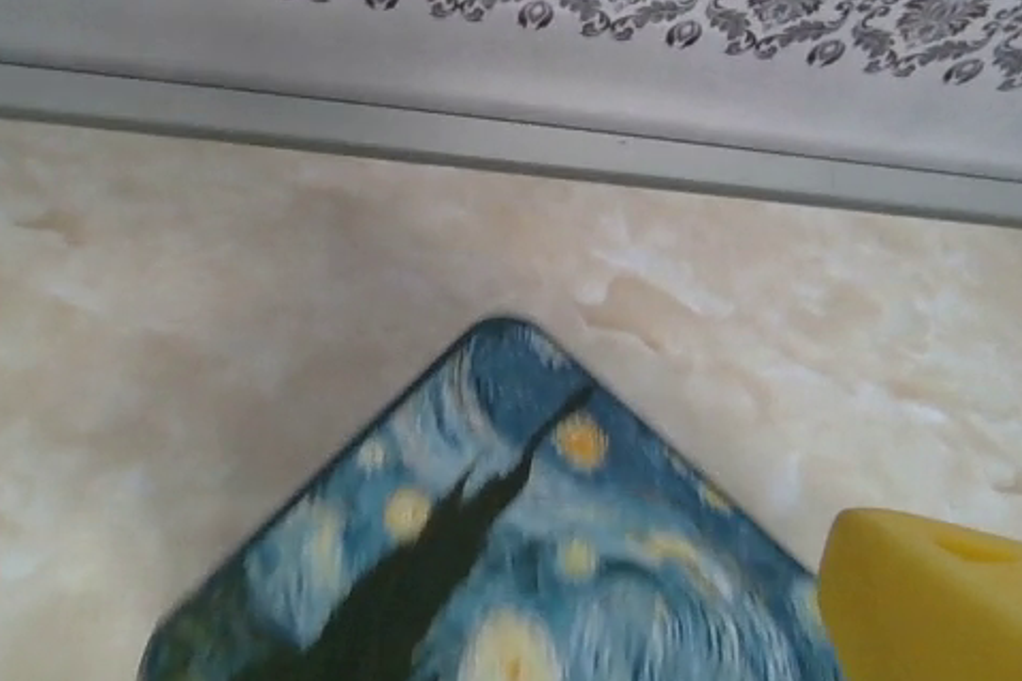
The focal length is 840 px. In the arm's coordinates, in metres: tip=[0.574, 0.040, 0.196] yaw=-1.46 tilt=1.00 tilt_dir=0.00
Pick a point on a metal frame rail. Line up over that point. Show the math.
Metal frame rail: at (370, 129)
Going straight down, the gripper lands at: (325, 635)
Gap right in the image ≈ 0.016 m
Gap up in the image ≈ 0.196 m
Image right, in the arm's axes = (cos(yaw), sin(yaw)) = (cos(-1.46), sin(-1.46)) = (0.111, -0.994)
Image up, in the arm's axes = (-sin(yaw), cos(yaw)) = (0.994, 0.111)
Move = gap right × image right + gap up × image up = 0.016 × (0.111, -0.994) + 0.196 × (0.994, 0.111) = (0.197, 0.006) m
Target = tip + move = (0.574, 0.040) + (0.197, 0.006) = (0.771, 0.046) m
Distance to move = √(0.197² + 0.006²) = 0.197 m
Lined up to begin with (within 0.02 m)? 0.197 ≥ 0.02, so no
